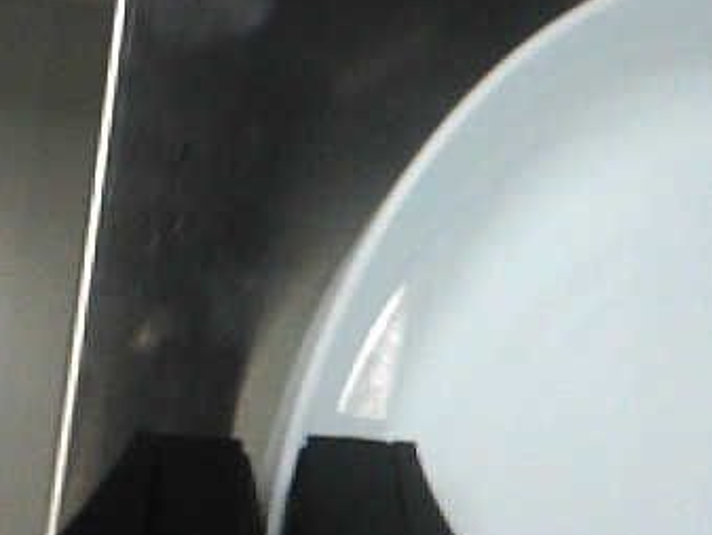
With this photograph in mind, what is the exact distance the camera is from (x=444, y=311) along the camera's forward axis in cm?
15.8

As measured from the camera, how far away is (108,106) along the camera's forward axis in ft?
0.68

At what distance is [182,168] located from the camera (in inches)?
8.12

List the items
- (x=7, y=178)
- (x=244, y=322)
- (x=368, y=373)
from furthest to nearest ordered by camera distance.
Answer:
(x=7, y=178) → (x=244, y=322) → (x=368, y=373)

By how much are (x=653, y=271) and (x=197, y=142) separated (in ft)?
0.29

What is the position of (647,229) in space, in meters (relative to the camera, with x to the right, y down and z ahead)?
(0.046, -0.006, 0.173)

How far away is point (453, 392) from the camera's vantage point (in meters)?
0.16

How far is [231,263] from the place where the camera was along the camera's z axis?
0.20 meters

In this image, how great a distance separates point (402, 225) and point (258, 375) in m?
0.07

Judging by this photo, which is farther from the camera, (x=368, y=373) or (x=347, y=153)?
(x=347, y=153)

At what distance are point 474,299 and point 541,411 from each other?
0.02 meters

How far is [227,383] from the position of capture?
0.663ft

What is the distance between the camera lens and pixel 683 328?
0.18 metres

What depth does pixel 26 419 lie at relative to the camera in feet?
3.25

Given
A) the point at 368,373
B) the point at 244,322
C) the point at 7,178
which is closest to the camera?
the point at 368,373

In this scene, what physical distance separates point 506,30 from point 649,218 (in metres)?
0.07

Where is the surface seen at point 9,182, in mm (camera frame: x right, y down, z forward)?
(-344, -85, 1021)

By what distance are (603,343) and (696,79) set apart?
44mm

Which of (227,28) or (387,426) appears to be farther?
(227,28)

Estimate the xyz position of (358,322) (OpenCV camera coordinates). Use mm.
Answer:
(0, 8, 146)

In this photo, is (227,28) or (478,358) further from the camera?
(227,28)

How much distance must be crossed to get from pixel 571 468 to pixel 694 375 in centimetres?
2.6

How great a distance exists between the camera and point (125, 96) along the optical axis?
0.679ft
